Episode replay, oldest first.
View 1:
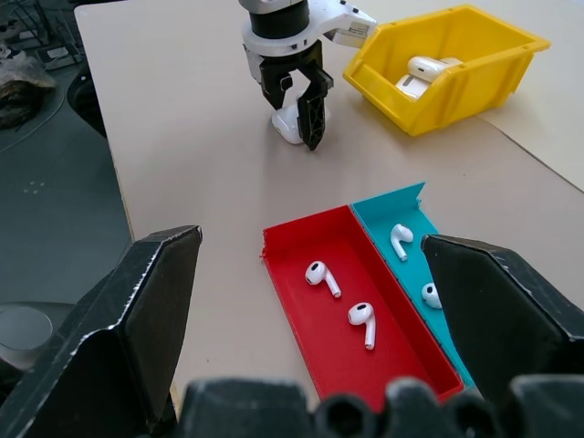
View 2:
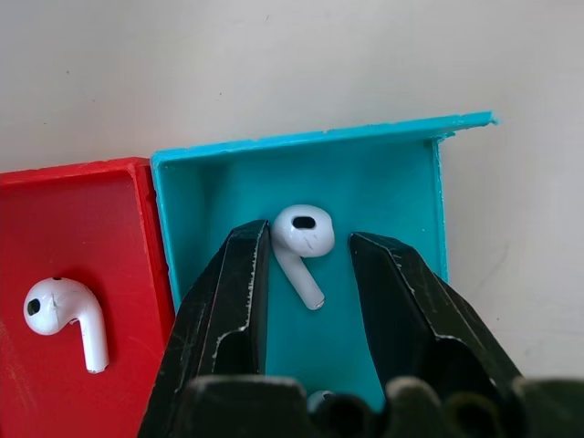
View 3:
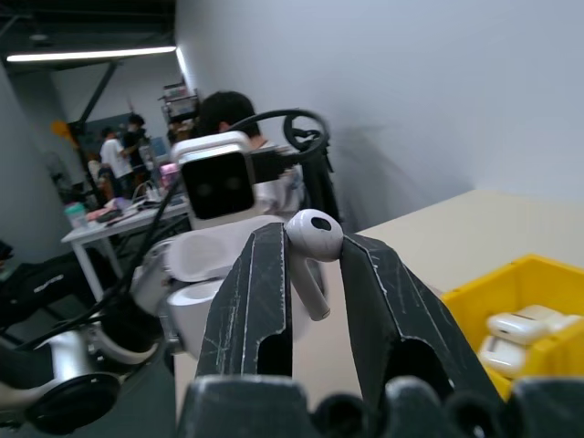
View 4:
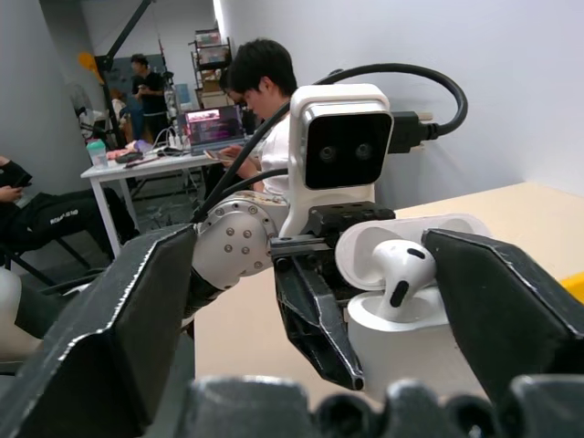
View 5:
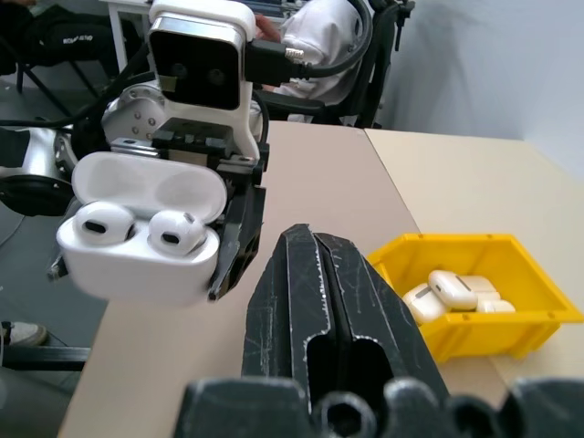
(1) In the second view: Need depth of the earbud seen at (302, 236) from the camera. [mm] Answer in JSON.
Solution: {"answer_mm": 97}
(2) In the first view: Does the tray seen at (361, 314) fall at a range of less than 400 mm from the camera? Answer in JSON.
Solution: {"answer": true}
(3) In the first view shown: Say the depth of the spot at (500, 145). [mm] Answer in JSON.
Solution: {"answer_mm": 366}
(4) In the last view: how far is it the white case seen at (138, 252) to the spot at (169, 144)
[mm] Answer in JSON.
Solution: {"answer_mm": 60}
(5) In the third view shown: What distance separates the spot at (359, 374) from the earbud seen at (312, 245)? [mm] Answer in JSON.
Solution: {"answer_mm": 34}
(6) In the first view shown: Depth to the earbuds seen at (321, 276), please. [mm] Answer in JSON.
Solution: {"answer_mm": 263}
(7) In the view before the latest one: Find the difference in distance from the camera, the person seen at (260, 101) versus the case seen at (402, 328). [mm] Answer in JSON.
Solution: {"answer_mm": 1080}
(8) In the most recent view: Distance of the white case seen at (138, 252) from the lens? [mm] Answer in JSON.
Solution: {"answer_mm": 119}
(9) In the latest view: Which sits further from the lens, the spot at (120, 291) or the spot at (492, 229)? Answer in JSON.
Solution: {"answer": "spot at (492, 229)"}
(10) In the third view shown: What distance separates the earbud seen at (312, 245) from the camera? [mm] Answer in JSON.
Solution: {"answer_mm": 96}
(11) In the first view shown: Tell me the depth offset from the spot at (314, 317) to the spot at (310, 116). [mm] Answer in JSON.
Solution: {"answer_mm": 91}
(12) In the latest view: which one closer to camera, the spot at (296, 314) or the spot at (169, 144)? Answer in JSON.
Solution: {"answer": "spot at (296, 314)"}
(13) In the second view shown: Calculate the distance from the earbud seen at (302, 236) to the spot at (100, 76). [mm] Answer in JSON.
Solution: {"answer_mm": 72}
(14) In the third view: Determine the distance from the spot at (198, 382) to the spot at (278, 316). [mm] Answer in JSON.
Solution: {"answer_mm": 17}
